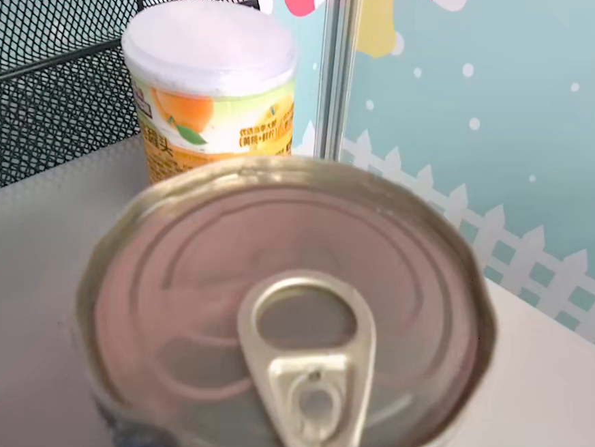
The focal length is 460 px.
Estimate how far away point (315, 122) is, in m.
0.743
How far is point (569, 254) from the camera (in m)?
0.615
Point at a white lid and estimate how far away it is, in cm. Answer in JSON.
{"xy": [200, 46], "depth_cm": 19.0}
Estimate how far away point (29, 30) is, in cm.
35.9
